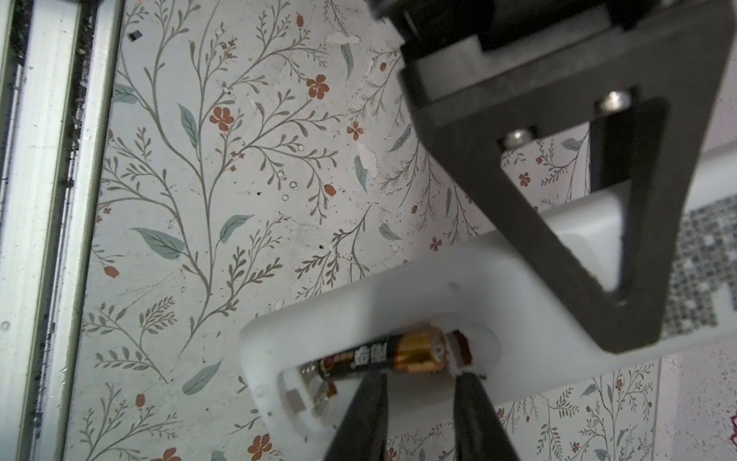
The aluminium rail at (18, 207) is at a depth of 0.258 metres.
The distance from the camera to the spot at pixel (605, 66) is 0.062 metres.
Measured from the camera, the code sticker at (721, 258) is 0.085 metres away.
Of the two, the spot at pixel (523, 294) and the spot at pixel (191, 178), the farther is the spot at pixel (191, 178).
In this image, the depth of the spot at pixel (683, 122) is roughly 0.066 metres.
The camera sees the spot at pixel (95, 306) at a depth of 0.279 metres.
